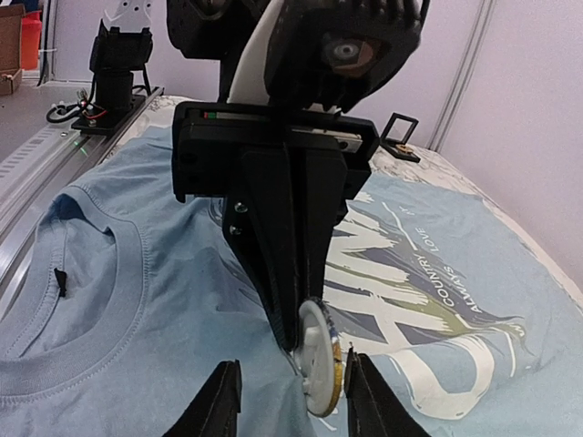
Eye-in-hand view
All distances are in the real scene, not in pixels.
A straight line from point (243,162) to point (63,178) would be 259 millimetres long.
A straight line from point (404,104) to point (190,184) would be 759 millimetres long.
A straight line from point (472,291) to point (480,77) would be 663 millimetres long.
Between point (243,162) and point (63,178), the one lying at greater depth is point (63,178).
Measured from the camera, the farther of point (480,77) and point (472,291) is point (480,77).
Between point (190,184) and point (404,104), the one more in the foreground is point (190,184).
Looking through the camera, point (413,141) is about 816 millimetres away.
